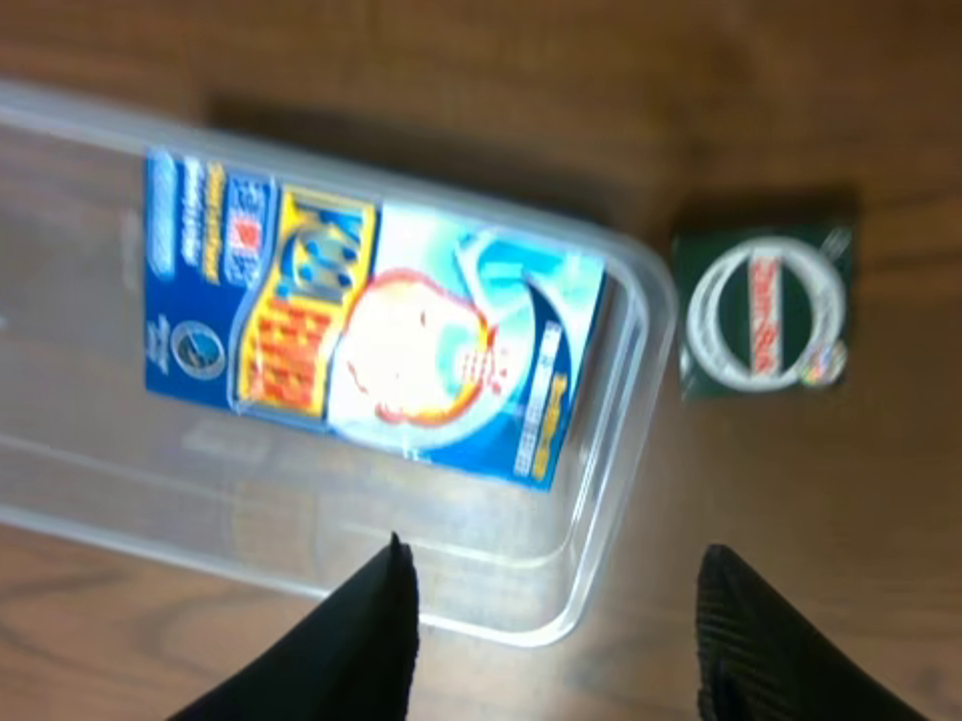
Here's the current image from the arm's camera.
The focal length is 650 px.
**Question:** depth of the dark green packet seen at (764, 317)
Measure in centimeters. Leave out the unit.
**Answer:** 24.0

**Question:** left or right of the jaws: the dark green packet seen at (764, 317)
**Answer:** right

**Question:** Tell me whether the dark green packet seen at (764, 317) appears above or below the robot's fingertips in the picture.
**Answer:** above

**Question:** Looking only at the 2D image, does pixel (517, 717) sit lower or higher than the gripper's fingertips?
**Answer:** lower

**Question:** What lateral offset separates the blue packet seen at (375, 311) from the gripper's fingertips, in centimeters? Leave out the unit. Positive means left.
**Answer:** 6.8

